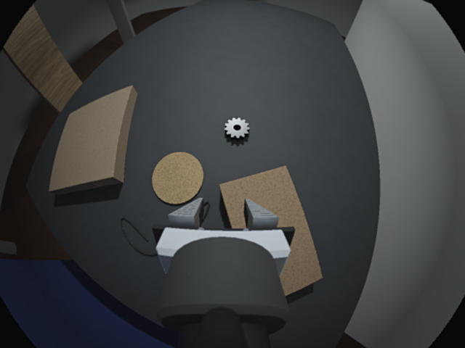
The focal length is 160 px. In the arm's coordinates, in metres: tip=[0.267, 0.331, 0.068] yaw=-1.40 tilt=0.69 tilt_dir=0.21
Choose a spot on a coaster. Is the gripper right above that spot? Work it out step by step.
Coaster: at (177, 177)
Going straight down, the gripper lands at: (225, 211)
Gap right in the image ≈ -0.076 m
Gap up in the image ≈ 0.051 m
Image right, in the arm's axes = (cos(yaw), sin(yaw)) = (cos(-1.40), sin(-1.40)) = (0.170, -0.985)
Image up, in the arm's axes = (-sin(yaw), cos(yaw)) = (0.985, 0.170)
Move = gap right × image right + gap up × image up = -0.076 × (0.170, -0.985) + 0.051 × (0.985, 0.170) = (0.037, 0.084) m
Target = tip + move = (0.267, 0.331) + (0.037, 0.084) = (0.304, 0.415) m
Distance to move = √(0.037² + 0.084²) = 0.092 m
Lined up (within 0.02 m)? 0.092 ≥ 0.02, so no
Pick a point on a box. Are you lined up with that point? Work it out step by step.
Box: at (285, 206)
Going straight down, the gripper lands at: (225, 211)
Gap right in the image ≈ 0.083 m
Gap up in the image ≈ 0.003 m
Image right, in the arm's axes = (cos(yaw), sin(yaw)) = (cos(-1.40), sin(-1.40)) = (0.170, -0.985)
Image up, in the arm's axes = (-sin(yaw), cos(yaw)) = (0.985, 0.170)
Move = gap right × image right + gap up × image up = 0.083 × (0.170, -0.985) + 0.003 × (0.985, 0.170) = (0.017, -0.081) m
Target = tip + move = (0.267, 0.331) + (0.017, -0.081) = (0.284, 0.250) m
Distance to move = √(0.017² + (-0.081)²) = 0.083 m
Lined up (within 0.02 m)? 0.083 ≥ 0.02, so no
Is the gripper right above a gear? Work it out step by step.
Gear: at (237, 125)
Going straight down, the gripper lands at: (225, 211)
Gap right in the image ≈ 0.018 m
Gap up in the image ≈ 0.148 m
Image right, in the arm's axes = (cos(yaw), sin(yaw)) = (cos(-1.40), sin(-1.40)) = (0.170, -0.985)
Image up, in the arm's axes = (-sin(yaw), cos(yaw)) = (0.985, 0.170)
Move = gap right × image right + gap up × image up = 0.018 × (0.170, -0.985) + 0.148 × (0.985, 0.170) = (0.149, 0.007) m
Target = tip + move = (0.267, 0.331) + (0.149, 0.007) = (0.416, 0.338) m
Distance to move = √(0.149² + 0.007²) = 0.149 m
Lined up (within 0.02 m)? 0.149 ≥ 0.02, so no
